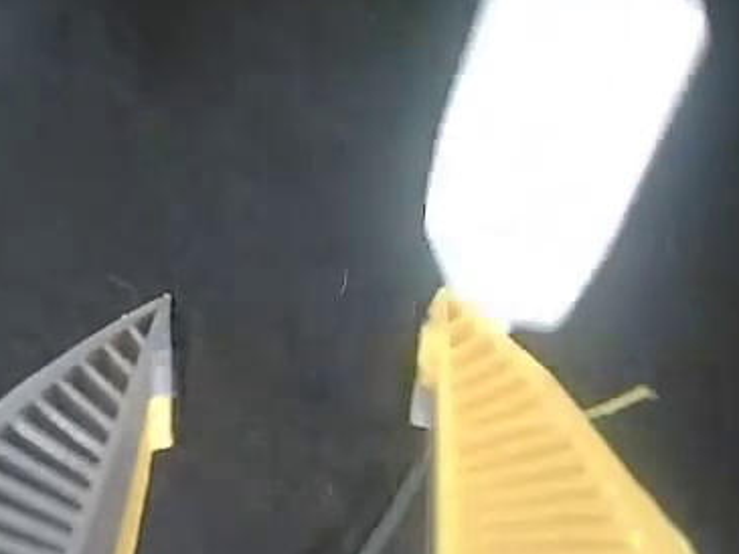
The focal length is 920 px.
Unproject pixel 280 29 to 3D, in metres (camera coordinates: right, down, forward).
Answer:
(-0.014, -0.038, 0.140)

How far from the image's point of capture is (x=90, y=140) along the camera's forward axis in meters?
0.15

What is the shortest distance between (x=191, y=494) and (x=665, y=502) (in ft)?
0.29

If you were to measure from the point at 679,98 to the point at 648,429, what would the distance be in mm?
62

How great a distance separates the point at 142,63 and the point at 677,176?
8.8 cm

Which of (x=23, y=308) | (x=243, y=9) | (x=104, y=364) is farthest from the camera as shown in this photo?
(x=23, y=308)

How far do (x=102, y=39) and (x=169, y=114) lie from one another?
1.6 cm

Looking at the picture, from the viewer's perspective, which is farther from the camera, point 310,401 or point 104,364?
point 310,401

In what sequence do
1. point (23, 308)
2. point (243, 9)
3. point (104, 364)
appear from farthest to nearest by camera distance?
1. point (23, 308)
2. point (243, 9)
3. point (104, 364)

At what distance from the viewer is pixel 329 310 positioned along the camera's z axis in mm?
162

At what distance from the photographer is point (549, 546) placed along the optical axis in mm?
85

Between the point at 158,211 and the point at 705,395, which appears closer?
the point at 158,211

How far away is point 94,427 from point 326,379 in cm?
7.4

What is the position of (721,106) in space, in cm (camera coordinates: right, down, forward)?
(5.5, -2.7, 14.9)

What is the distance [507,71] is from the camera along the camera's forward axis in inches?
5.70

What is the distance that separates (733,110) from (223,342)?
9.2cm

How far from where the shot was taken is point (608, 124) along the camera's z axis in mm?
150

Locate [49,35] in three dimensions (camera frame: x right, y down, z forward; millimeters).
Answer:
(-50, -38, 138)

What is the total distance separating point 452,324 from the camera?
121 mm

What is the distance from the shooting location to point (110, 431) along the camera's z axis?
0.10m

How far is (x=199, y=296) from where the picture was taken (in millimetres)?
159

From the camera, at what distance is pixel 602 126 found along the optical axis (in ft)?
0.49

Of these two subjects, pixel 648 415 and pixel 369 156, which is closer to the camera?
pixel 369 156
